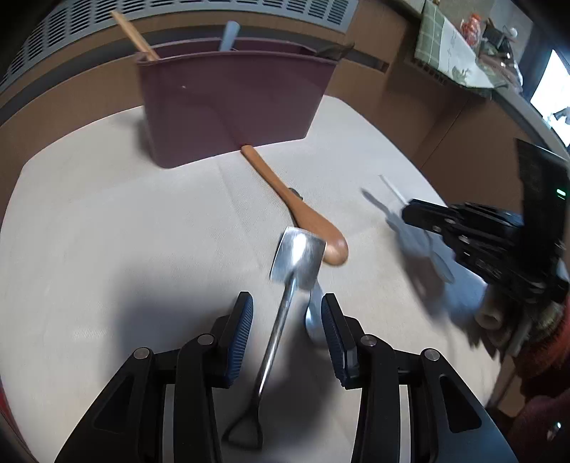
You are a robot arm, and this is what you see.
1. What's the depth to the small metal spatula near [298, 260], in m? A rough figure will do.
0.15
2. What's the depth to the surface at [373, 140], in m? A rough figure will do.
0.30
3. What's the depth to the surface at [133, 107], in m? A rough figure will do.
0.22
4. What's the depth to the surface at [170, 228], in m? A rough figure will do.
0.14
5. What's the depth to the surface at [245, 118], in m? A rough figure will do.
0.18
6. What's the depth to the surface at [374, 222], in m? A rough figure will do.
0.20
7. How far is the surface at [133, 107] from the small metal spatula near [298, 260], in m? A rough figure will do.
0.32
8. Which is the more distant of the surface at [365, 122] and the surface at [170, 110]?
surface at [365, 122]
